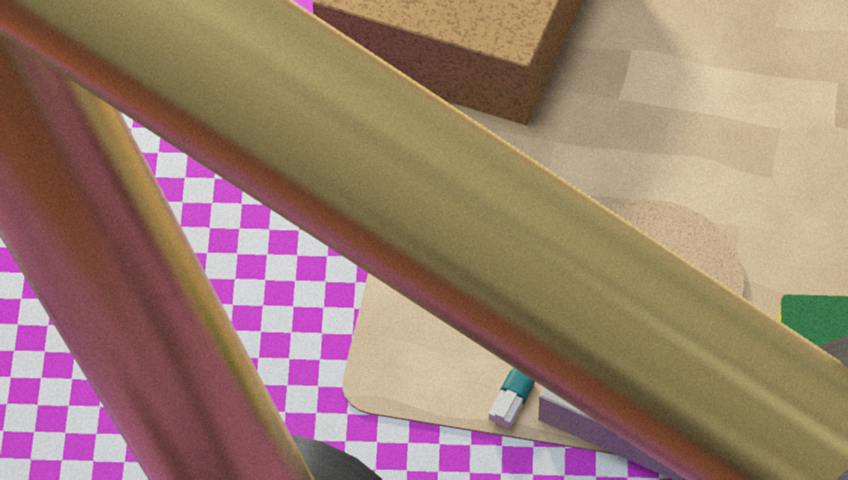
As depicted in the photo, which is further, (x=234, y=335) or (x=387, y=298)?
(x=387, y=298)

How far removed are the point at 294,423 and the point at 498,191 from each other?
55.9cm

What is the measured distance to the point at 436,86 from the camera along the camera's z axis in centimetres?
155.0

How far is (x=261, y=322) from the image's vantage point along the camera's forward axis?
148.8cm

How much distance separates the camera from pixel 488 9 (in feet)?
5.00

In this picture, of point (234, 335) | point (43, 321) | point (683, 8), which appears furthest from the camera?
point (683, 8)

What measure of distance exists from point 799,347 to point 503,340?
3.72 inches

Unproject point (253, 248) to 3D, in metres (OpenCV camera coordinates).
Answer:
(-0.087, 0.004, 1.512)

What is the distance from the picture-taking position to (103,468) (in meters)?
1.44

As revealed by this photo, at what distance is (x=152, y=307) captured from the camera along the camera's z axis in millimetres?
1078

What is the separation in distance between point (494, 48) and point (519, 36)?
0.049ft

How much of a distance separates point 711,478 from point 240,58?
199mm

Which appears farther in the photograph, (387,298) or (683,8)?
(683,8)

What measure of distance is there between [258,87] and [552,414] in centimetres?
56.6

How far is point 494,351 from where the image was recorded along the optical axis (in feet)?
3.07

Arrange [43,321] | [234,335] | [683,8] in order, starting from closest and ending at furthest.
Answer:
[234,335], [43,321], [683,8]

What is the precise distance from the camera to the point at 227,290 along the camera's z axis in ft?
4.92

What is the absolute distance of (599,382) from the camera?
92.2cm

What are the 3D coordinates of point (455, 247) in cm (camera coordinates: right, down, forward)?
(1.0, 0.2, 91.0)

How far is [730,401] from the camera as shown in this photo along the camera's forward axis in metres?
0.92

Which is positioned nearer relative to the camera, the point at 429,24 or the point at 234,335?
the point at 234,335

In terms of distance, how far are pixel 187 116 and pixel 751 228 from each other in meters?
0.65

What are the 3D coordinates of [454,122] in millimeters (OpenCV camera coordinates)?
(9, -37, 921)
